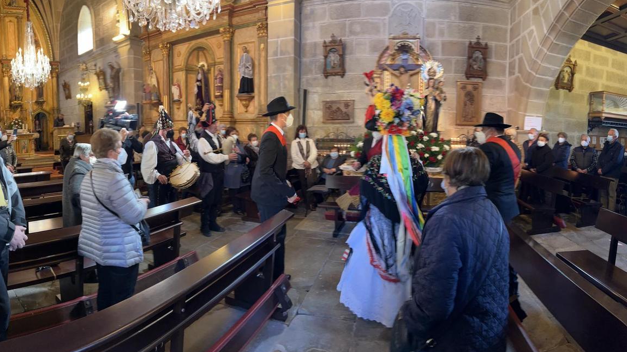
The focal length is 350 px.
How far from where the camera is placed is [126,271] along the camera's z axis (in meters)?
2.41

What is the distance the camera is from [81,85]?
50.0 feet

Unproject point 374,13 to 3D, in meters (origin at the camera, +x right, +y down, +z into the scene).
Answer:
(1.47, -3.92, 8.52)

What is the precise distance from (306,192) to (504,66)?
610 cm

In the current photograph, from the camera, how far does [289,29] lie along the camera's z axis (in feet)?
28.2

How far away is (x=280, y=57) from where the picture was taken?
8.74 m

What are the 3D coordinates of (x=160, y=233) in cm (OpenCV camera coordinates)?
(-167, 63, 383)

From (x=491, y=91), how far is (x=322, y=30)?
4491 millimetres

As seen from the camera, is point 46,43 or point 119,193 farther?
point 46,43

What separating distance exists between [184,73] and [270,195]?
29.2 ft

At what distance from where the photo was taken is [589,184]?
590 cm

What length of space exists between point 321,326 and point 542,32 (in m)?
7.90

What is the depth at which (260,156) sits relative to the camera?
3556 mm

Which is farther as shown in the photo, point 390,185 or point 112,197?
point 390,185

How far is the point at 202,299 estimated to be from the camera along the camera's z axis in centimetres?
200

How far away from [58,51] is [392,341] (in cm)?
2250

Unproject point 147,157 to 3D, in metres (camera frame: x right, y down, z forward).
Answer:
(-2.40, -0.26, 5.07)

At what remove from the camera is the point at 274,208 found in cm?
369

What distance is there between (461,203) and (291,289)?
231cm

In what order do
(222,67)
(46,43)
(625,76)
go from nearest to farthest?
(222,67) → (625,76) → (46,43)

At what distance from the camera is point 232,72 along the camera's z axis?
32.5 feet

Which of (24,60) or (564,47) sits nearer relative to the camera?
(564,47)

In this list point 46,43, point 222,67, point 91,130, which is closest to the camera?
point 222,67
